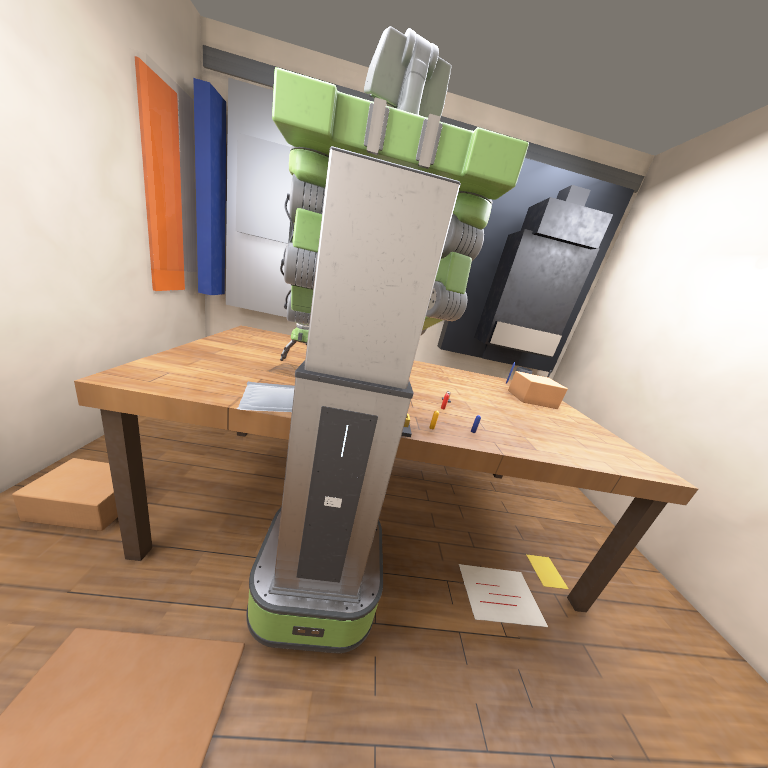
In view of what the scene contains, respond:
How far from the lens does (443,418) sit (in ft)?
3.58

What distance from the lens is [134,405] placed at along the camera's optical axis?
0.82m

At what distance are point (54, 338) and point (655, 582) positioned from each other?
3414 mm

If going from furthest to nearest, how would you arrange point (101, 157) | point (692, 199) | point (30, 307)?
point (692, 199) → point (101, 157) → point (30, 307)

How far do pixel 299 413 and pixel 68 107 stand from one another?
1.84m

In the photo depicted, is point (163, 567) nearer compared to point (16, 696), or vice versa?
point (16, 696)

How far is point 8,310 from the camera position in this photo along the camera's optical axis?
1.13 m

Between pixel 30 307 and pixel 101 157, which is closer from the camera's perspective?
pixel 30 307

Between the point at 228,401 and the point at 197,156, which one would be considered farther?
the point at 197,156

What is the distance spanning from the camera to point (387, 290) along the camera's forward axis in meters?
0.57

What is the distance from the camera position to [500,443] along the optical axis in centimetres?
99.5

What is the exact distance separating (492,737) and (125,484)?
4.793ft

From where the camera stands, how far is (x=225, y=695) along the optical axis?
0.80 m

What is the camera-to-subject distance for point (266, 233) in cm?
205.1

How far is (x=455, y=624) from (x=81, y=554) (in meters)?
1.52

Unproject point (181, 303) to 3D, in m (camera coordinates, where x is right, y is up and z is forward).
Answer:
(-1.602, 0.637, 2.150)

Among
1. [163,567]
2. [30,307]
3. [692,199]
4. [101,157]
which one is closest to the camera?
[163,567]

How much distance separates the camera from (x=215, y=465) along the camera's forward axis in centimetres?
164.7

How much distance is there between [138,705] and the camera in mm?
750

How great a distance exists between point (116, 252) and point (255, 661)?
2.09m

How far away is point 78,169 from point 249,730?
231.1cm

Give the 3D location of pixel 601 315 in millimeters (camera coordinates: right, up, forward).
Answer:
(1889, 595, 2360)

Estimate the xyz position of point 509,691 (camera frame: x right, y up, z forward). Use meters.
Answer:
(0.443, -1.086, 0.960)
